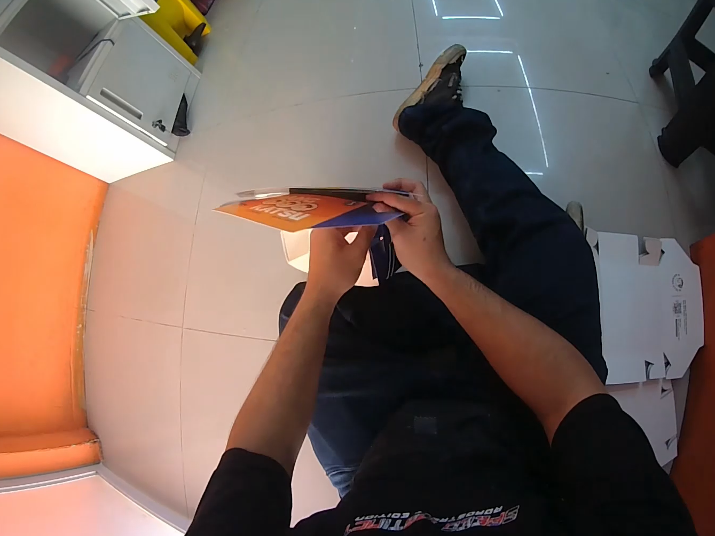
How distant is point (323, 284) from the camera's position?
37.7 centimetres

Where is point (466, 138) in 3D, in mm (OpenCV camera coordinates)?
(192, -228, 523)

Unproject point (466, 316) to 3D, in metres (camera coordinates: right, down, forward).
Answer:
(0.128, 0.057, 0.370)

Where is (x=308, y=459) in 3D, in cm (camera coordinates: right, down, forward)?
(-7.7, 31.1, 46.5)

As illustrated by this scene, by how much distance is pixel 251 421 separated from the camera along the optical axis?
13.00 inches

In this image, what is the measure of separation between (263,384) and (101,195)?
3.854 feet

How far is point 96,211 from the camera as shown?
3.151 ft

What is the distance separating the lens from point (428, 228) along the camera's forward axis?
1.288 ft

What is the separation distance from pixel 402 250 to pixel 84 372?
4.020 ft

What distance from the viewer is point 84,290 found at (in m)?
0.902

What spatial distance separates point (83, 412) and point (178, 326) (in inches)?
26.53

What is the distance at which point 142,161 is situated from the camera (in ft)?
6.917

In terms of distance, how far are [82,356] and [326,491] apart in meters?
1.052

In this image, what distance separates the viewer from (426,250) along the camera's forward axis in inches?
15.41

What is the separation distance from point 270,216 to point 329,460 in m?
0.374

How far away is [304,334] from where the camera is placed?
1.196ft

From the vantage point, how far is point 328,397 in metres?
0.449
